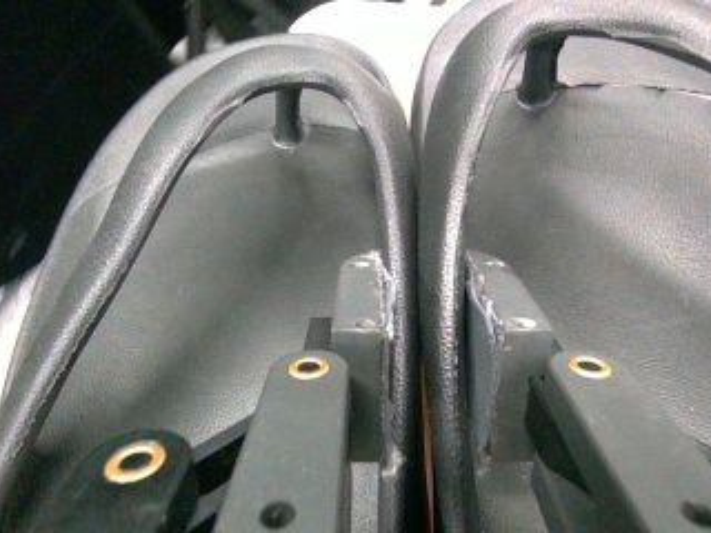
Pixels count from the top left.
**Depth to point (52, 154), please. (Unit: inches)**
37.7 inches

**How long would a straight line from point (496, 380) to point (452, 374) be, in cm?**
1.5 centimeters

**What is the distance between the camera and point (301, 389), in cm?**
6.9 centimeters

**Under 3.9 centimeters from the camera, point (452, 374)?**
no

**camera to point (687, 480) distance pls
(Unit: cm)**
5.1 centimeters

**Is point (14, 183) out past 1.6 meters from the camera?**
no

